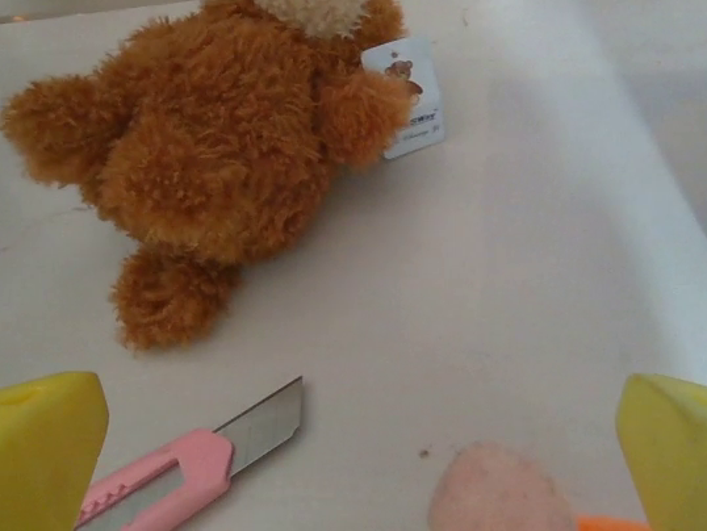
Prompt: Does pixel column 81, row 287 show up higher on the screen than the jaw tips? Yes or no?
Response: Yes.

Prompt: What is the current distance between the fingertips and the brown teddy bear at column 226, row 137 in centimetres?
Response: 11.0 centimetres.

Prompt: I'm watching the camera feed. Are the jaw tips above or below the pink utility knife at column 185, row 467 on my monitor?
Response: Above.

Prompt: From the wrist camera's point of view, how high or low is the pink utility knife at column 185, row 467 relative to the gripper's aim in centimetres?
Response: 7.7 centimetres down.

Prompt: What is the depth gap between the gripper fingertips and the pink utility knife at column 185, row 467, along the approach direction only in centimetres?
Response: 4.4 centimetres.

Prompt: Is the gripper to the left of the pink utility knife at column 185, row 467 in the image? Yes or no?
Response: No.

